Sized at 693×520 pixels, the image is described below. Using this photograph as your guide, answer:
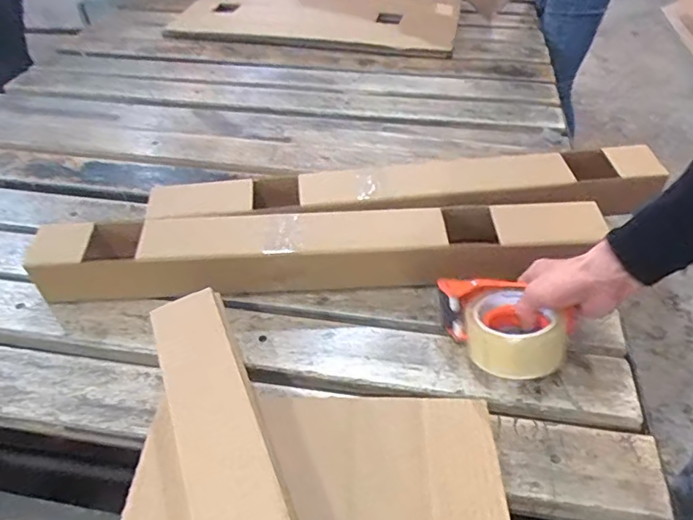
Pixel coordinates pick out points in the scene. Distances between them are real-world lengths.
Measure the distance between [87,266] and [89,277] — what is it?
0.67 inches

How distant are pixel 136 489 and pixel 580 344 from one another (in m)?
0.502

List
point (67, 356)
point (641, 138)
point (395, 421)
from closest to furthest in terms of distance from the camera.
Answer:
1. point (395, 421)
2. point (67, 356)
3. point (641, 138)

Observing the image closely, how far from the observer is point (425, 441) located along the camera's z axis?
52.9cm

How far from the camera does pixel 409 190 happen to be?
71.8cm

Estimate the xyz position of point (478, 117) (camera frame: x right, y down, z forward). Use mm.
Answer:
(249, -269, 1002)

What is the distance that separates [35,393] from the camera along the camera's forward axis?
1.906 ft

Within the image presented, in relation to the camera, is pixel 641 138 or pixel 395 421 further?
pixel 641 138

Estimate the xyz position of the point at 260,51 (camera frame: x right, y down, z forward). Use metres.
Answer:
(-0.200, -0.486, 1.238)

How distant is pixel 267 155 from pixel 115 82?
1.441 feet

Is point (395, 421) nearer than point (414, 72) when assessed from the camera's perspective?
Yes

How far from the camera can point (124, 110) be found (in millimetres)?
1044

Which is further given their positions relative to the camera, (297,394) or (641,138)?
(641,138)

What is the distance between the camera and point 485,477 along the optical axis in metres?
0.502

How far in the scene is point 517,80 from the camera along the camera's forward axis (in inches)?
43.24

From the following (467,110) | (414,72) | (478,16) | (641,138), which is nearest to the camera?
(467,110)

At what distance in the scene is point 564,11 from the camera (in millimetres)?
1232

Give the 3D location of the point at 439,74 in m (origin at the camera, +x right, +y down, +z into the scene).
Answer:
(0.198, -0.395, 1.128)

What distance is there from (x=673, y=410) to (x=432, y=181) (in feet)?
2.915

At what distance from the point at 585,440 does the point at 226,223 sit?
0.474 m

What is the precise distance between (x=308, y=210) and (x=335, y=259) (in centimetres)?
7.6

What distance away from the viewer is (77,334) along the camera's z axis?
641 mm

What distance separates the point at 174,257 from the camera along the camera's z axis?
641mm
